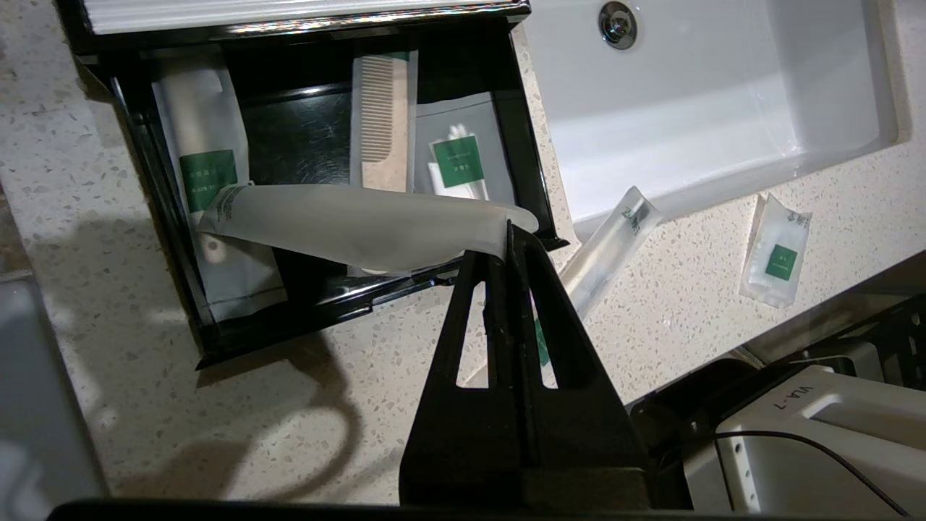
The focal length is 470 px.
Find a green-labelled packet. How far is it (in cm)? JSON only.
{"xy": [207, 177], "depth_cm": 24.1}
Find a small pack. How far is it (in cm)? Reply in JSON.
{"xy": [459, 160], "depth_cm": 30.0}
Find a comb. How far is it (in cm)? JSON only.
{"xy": [380, 120], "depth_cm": 28.1}
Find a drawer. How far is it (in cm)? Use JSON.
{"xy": [155, 188], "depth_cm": 22.1}
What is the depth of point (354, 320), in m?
0.292
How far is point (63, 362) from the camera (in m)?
0.247
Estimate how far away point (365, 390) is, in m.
0.294
